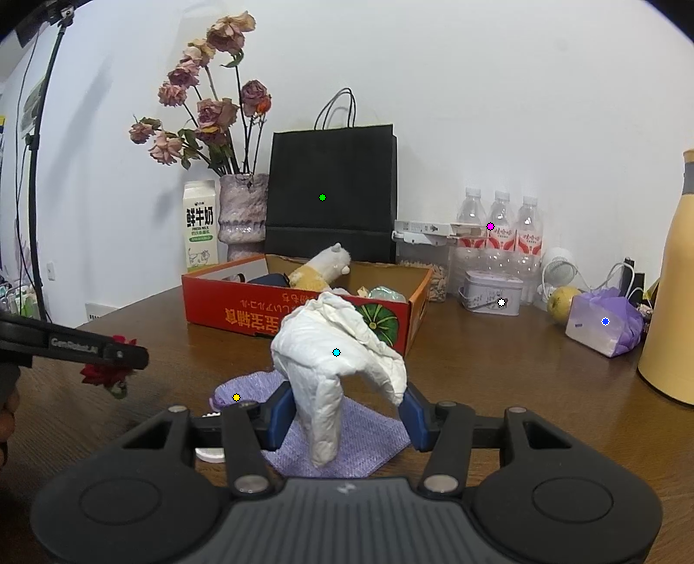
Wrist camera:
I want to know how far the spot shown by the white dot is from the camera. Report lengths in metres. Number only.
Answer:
0.525
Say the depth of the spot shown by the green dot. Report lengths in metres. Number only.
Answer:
0.579
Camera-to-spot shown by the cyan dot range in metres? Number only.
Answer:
0.119
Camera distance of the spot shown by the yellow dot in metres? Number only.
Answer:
0.245
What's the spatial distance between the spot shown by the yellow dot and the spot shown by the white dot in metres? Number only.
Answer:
0.466
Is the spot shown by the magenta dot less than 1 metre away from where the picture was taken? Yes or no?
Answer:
yes
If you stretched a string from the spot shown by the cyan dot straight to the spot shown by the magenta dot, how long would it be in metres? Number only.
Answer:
0.568
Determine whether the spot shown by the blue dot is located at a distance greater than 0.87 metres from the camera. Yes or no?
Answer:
no
